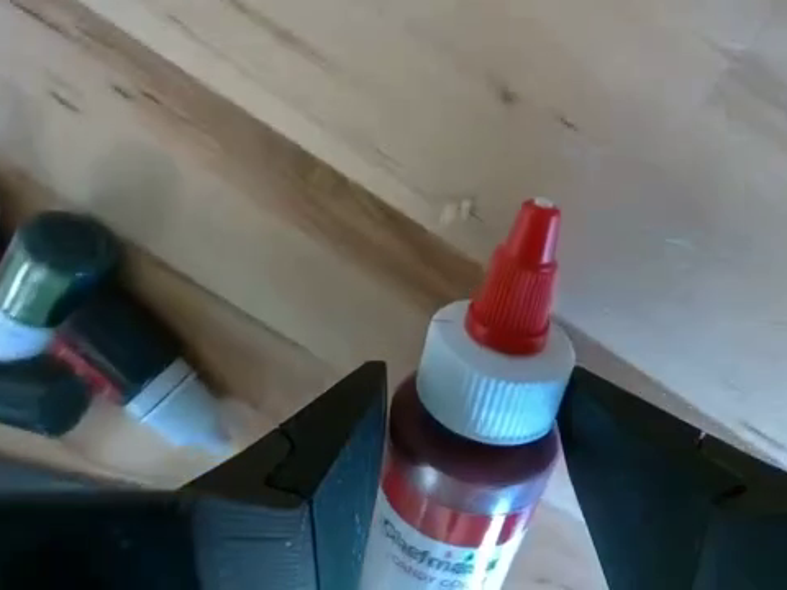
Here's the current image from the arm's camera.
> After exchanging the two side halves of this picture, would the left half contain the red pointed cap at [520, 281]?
Yes.
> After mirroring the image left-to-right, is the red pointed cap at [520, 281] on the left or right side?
Left.
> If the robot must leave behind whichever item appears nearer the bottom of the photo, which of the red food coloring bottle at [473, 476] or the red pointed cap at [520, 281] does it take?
The red pointed cap.
